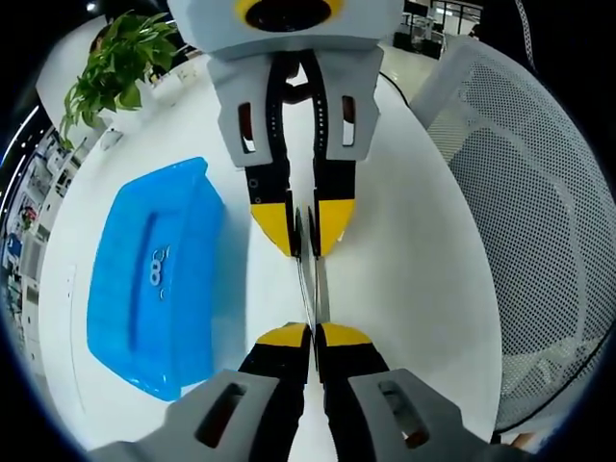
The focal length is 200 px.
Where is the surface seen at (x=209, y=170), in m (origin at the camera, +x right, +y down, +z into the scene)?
(-0.115, -0.068, 0.200)

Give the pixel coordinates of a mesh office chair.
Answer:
[539,220]

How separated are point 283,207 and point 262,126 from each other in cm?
4.5

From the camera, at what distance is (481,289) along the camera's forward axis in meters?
0.119

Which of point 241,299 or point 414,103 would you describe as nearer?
point 241,299

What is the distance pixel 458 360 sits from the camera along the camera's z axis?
0.097 m

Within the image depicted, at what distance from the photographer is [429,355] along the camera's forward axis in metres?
0.104

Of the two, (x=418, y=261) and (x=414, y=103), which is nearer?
(x=418, y=261)

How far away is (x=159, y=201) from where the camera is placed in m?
0.161

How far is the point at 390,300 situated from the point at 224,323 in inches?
4.66

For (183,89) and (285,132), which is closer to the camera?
(285,132)

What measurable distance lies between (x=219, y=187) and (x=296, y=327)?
154 millimetres

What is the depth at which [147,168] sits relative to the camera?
22.8 cm

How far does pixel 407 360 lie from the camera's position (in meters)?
0.105

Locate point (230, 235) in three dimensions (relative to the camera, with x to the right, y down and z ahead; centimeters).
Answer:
(-6.8, 0.3, 15.9)

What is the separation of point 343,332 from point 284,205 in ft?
0.246

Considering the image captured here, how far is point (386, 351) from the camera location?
11.1 centimetres

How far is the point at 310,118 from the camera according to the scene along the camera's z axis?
22.7 cm
